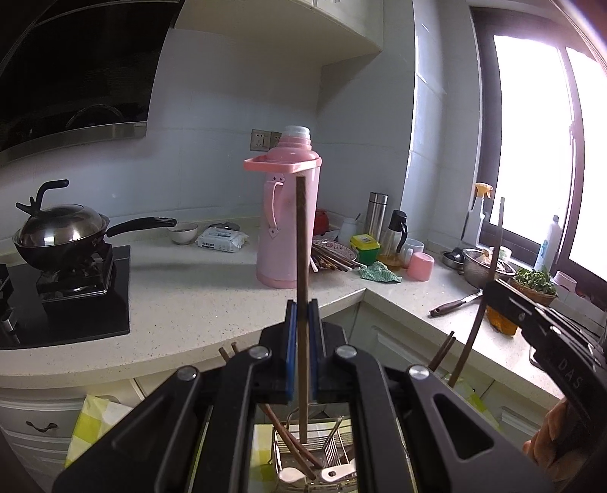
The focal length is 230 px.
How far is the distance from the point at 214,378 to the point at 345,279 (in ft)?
1.92

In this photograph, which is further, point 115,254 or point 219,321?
point 115,254

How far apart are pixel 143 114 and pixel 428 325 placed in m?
0.96

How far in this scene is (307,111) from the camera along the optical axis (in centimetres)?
96.5

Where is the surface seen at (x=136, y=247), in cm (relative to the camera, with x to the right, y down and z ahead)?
(-56.3, -0.8, 65.1)

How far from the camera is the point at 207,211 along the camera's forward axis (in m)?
0.87

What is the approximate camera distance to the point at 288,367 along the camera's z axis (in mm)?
76

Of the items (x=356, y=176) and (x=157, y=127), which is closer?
(x=157, y=127)

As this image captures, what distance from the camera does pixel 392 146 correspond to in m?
0.72

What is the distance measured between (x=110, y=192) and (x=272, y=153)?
0.62m

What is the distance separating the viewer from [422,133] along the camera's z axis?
0.70 m

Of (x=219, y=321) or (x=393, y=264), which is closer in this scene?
(x=219, y=321)

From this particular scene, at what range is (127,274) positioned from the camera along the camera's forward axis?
487 millimetres

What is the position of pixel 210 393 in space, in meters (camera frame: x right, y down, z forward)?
(-0.032, 0.049, 0.065)

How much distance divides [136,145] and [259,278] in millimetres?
641

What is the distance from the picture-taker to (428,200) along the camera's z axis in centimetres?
89.1

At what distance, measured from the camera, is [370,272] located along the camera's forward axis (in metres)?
0.66
